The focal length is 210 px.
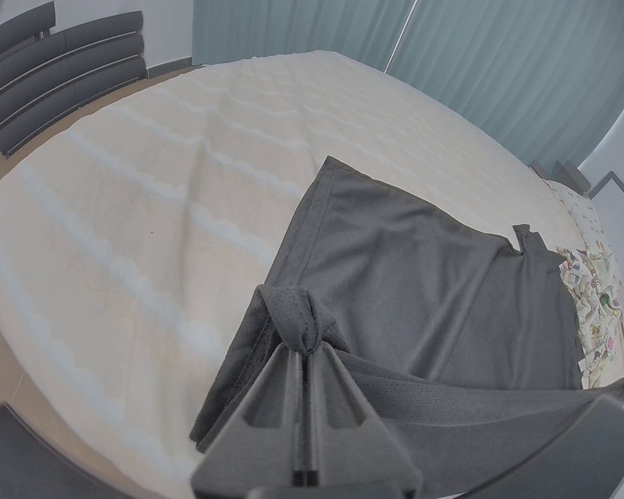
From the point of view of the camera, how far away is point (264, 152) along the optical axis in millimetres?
235

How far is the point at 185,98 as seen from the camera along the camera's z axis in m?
0.262

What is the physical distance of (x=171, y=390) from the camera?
9.8cm

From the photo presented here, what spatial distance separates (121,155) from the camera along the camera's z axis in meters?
0.173

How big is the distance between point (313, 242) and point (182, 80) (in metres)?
0.407

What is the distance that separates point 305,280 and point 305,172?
130 mm

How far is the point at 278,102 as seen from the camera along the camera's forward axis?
32.3 cm

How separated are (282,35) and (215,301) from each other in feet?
6.140

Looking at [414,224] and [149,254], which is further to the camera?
[414,224]

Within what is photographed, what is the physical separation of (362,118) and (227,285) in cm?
39.7

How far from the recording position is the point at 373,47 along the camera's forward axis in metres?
1.021

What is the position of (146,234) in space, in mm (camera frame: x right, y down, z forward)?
(-130, -10, 143)

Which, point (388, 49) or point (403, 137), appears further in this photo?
point (388, 49)

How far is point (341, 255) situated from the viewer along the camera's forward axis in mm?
178

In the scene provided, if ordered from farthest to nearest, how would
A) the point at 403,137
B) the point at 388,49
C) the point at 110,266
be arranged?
the point at 388,49, the point at 403,137, the point at 110,266

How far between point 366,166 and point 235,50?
76.59 inches

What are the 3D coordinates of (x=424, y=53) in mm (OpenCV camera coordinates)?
(723, -1203, 934)

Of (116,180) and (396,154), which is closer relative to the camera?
(116,180)

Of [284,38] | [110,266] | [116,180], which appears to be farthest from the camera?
[284,38]

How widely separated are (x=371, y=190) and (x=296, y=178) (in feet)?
0.281

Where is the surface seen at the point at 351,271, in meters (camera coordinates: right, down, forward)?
(0.032, 0.018, 0.173)

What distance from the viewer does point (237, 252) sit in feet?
0.525

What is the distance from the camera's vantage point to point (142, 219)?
14.8 cm
